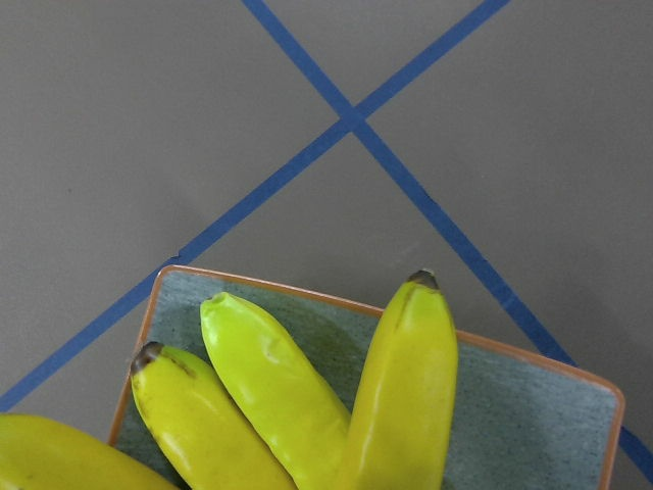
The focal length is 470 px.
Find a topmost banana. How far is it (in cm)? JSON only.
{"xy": [398, 439], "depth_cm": 15.6}
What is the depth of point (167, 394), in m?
0.195
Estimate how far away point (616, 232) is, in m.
0.260
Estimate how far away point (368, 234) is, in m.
0.277
